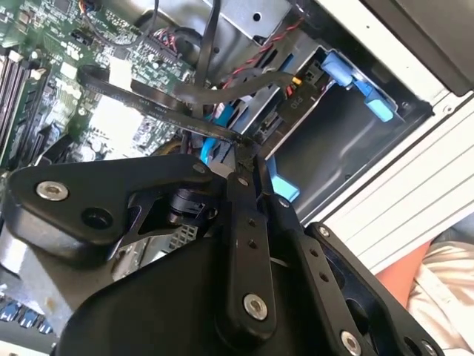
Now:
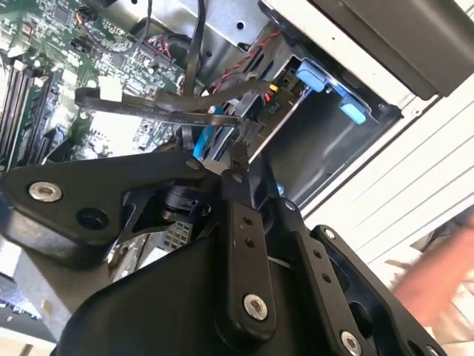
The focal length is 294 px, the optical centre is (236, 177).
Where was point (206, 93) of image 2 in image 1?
[215, 89]
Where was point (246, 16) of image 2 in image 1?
[264, 7]
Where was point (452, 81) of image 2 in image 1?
out of view
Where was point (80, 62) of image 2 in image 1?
[80, 55]
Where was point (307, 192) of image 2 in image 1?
[324, 194]
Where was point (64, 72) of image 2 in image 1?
[63, 65]
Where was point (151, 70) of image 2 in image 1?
[155, 65]
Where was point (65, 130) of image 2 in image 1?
[62, 127]
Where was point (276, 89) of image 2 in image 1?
[299, 82]
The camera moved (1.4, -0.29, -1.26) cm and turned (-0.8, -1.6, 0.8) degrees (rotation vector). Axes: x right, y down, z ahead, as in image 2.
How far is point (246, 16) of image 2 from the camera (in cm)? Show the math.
In image 1: (264, 7)
Lens distortion: small
Corrected for the turn = (264, 7) rotated by (0.8, 1.6, -0.8) degrees = (270, 1)
Disparity in x = 270 − 246 = 24 px
Pixels from centre = 270 − 236 = 34 px
Depth = (focal length × move right − pixels from centre × move ahead) / disparity = (294 × 1.4 − 34 × (-1.26)) / 24 = (411.6 − (-42.84)) / 24 = 454.44 / 24 = 18.9 cm
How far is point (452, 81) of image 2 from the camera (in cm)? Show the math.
In image 1: out of view, so can't triangulate
Depth ≈ 14.3 cm
